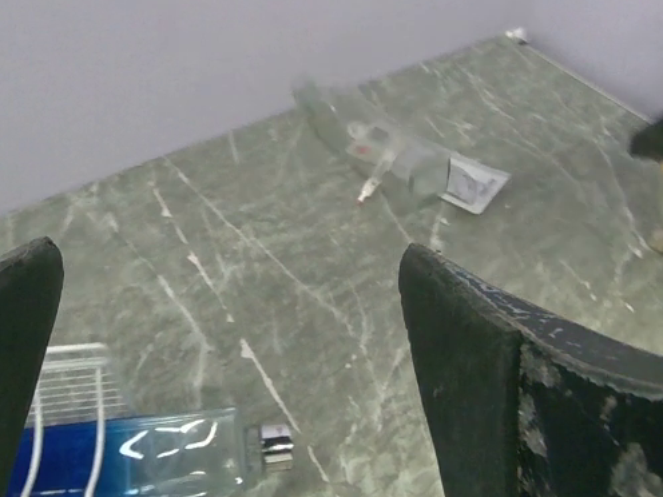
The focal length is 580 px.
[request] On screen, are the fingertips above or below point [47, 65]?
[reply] Below.
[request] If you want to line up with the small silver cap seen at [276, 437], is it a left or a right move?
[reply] Right.
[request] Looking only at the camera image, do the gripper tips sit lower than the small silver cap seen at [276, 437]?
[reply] No.
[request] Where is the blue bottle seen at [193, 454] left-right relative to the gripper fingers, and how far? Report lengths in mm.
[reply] Left: 35mm.
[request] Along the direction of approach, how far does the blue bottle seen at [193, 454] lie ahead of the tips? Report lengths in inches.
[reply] 0.9in.
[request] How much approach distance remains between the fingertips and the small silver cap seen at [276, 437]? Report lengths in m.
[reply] 0.039m.
